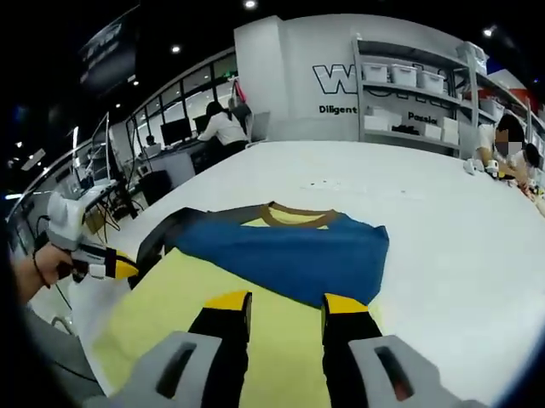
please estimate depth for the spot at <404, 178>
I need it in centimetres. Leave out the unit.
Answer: 42.2
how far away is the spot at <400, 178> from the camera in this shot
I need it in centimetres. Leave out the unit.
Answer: 42.4
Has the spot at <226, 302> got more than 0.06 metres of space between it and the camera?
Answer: Yes
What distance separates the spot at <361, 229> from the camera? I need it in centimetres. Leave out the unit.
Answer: 26.0
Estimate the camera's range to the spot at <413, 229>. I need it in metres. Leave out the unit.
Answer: 0.247
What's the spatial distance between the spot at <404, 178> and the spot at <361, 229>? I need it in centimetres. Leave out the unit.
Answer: 30.5
